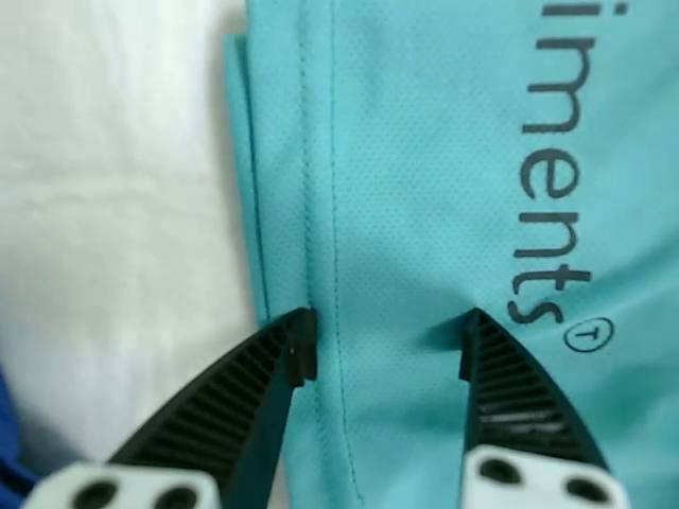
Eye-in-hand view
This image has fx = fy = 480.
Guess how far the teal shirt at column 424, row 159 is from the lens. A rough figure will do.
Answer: The range from the camera to the teal shirt at column 424, row 159 is 122 mm.
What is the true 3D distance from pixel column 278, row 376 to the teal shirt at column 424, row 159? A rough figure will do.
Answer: Between pixel column 278, row 376 and the teal shirt at column 424, row 159, the distance is 64 mm.
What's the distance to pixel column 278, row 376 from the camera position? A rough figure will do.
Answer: From the lens, pixel column 278, row 376 is about 109 mm away.
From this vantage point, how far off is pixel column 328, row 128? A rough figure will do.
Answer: The range from the camera to pixel column 328, row 128 is 119 mm.
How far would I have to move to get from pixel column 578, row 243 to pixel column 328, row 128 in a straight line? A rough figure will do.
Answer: Between pixel column 578, row 243 and pixel column 328, row 128, the distance is 74 mm.
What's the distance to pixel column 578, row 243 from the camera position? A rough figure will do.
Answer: In camera coordinates, pixel column 578, row 243 has a depth of 130 mm.
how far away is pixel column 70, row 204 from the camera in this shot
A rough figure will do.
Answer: The camera's distance to pixel column 70, row 204 comes out to 136 mm.
